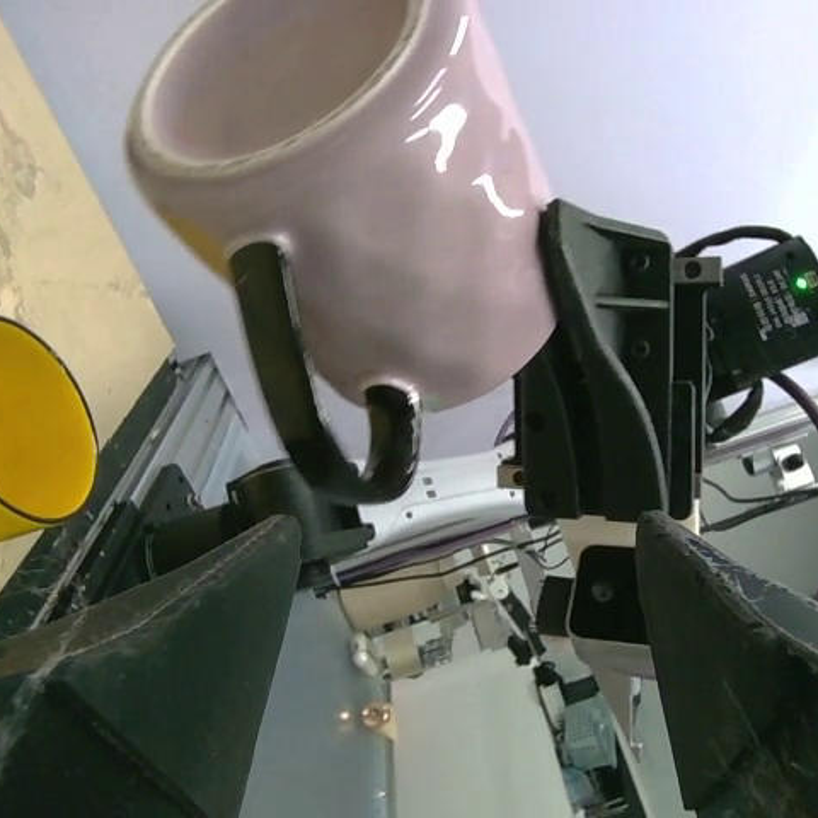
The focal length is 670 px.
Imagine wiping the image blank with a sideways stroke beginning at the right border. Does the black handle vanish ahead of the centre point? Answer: No
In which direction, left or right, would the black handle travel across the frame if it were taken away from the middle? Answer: Left
